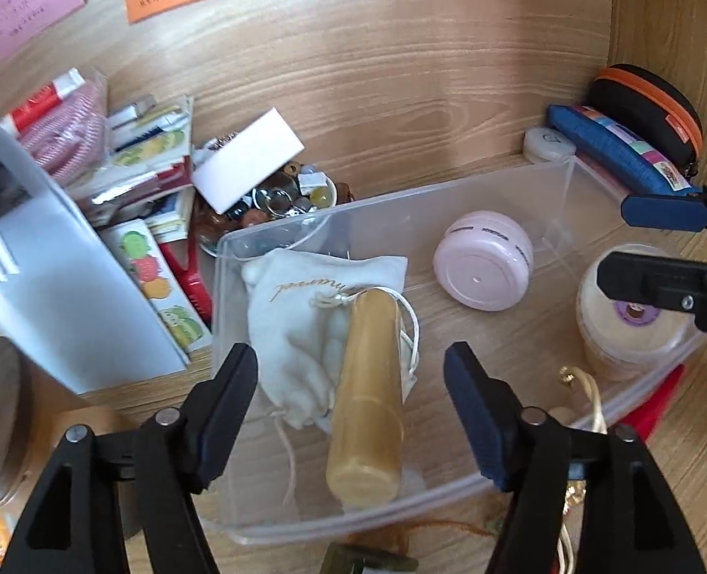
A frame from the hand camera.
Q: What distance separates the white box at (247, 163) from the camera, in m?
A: 0.196
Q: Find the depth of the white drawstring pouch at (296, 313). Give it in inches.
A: 6.4
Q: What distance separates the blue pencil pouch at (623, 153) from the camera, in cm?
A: 24.2
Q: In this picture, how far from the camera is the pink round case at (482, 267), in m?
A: 0.186
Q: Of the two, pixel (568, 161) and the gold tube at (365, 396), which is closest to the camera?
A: gold tube at (365, 396)
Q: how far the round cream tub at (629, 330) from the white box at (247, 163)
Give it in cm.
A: 23.5
